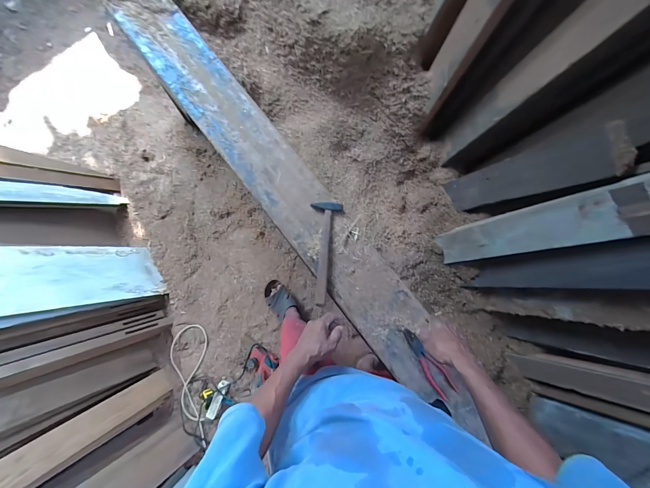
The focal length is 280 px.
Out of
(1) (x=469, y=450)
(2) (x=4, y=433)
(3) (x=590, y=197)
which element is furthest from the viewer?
(2) (x=4, y=433)

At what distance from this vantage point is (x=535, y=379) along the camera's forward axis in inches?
43.71

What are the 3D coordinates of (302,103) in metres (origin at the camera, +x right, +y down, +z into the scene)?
(-0.090, -0.565, 1.135)

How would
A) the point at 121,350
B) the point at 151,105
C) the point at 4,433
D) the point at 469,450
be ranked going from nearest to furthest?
the point at 469,450 → the point at 4,433 → the point at 121,350 → the point at 151,105

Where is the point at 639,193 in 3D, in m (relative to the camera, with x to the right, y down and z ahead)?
(0.651, -0.105, 0.585)

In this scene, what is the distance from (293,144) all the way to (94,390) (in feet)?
4.029

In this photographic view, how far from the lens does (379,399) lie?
1.436ft

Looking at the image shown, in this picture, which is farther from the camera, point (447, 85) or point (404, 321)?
point (447, 85)

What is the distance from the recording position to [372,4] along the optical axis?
2.992ft

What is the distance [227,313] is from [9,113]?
1779mm

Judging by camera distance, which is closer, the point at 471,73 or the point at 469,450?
the point at 469,450

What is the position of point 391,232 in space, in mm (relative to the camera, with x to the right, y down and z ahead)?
(277, -48, 1172)

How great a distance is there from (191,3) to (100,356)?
1373 millimetres

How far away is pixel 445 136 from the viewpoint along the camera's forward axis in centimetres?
107.6

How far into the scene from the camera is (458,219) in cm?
107.6

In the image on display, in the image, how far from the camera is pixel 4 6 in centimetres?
170.9

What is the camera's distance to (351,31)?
91.1 centimetres

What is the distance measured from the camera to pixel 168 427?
124.1 centimetres

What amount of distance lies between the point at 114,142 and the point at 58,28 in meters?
0.860

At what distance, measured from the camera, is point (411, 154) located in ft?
3.701

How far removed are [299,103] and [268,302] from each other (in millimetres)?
857

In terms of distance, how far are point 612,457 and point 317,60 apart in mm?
1685
